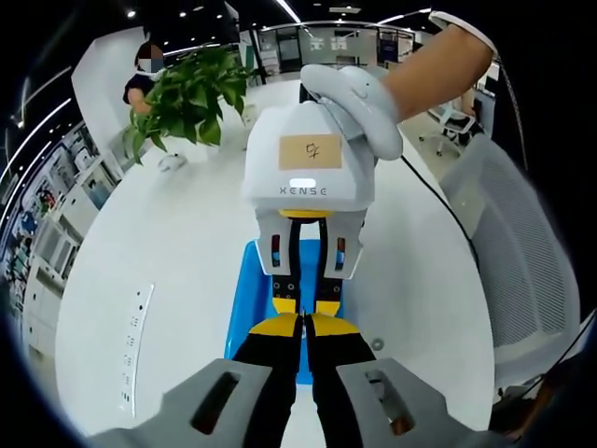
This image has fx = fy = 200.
In this image, the depth of the spot at pixel 229,87 is roughly 367 mm.
The distance from the camera to the spot at pixel 281,295 comes out to 161 mm.
Looking through the camera, the spot at pixel 202,330 is about 229 mm away.
The estimated depth of the spot at pixel 186,298 from the camera is 263 mm.
As far as I can tell, the spot at pixel 338,88 is 70 mm from the camera.
The estimated distance from the spot at pixel 229,87 to the spot at pixel 265,159 is 449 mm.
Looking through the camera, the spot at pixel 265,159 is about 81 mm away.
From where the picture was taken, the spot at pixel 413,141 is about 1861 mm away.
